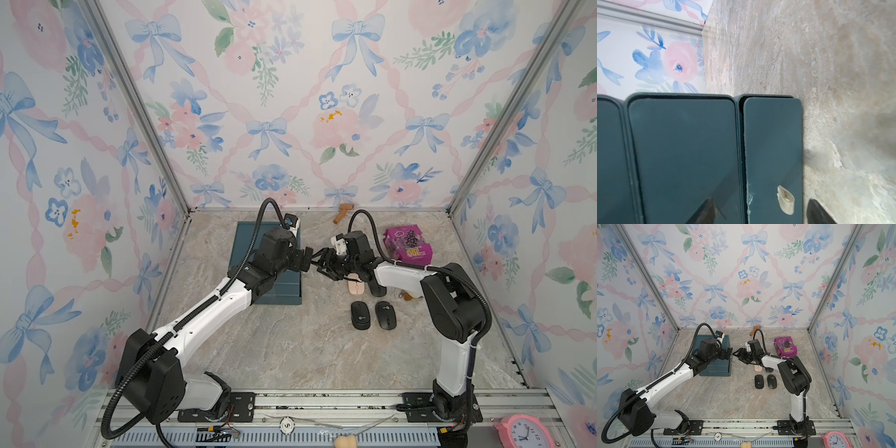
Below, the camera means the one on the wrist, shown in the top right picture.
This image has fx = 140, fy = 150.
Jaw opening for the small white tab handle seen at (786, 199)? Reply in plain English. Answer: 1.6cm, roughly.
